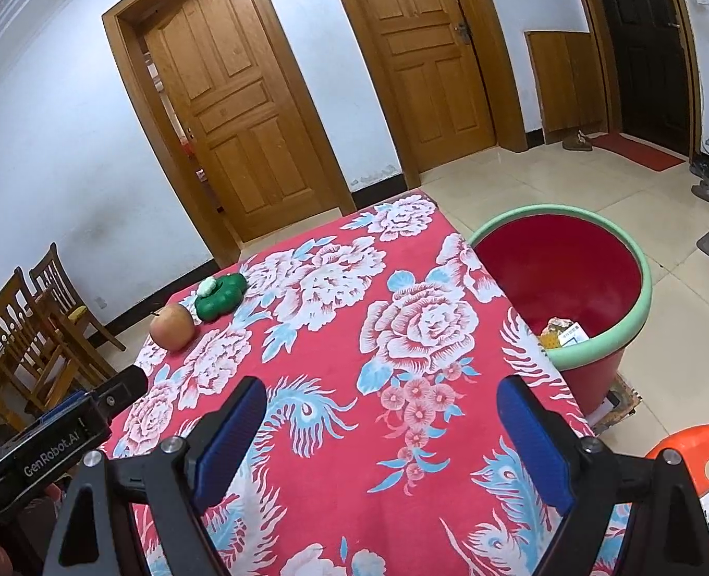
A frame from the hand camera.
The surface at (305, 535) and the surface at (214, 152): which one is nearer to the camera? Tell me briefly. Answer: The surface at (305, 535).
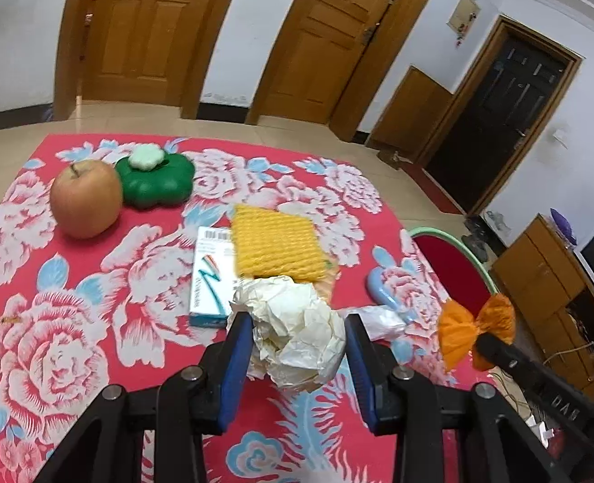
The surface at (493, 325) and the surface at (137, 404): which one is nearer to the camera? Tell me briefly. Answer: The surface at (137, 404).
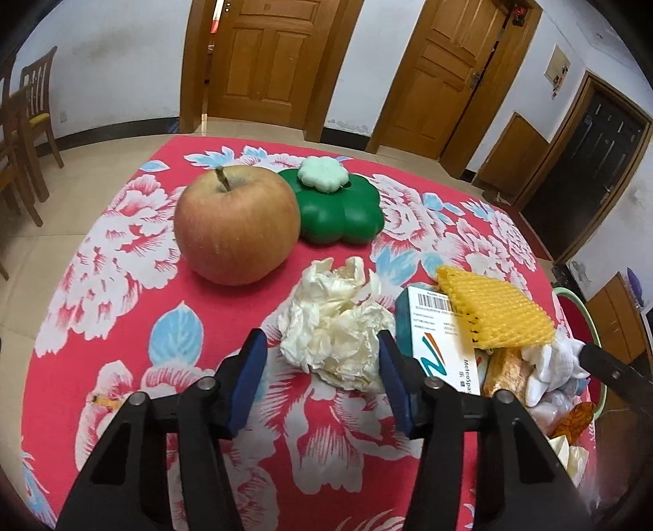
The surface at (421, 150) and the surface at (341, 435): which one is nearer to the camera? Tell me briefly. Answer: The surface at (341, 435).
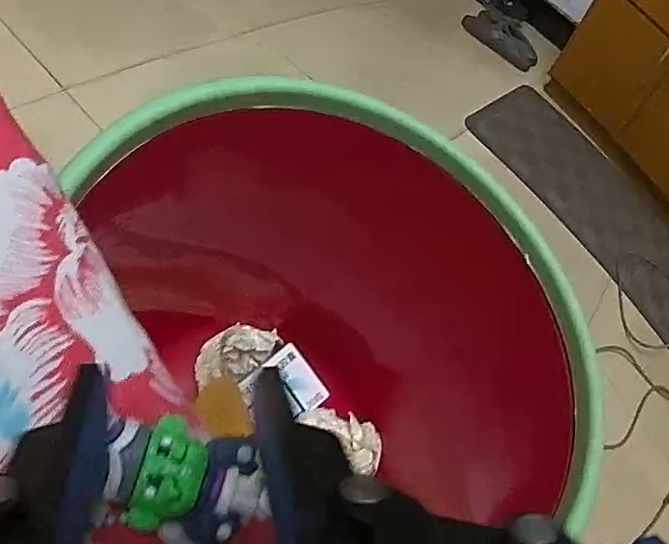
The surface at (147, 217) and the surface at (55, 70): which one is nearer to the camera? Tell me briefly. Answer: The surface at (147, 217).
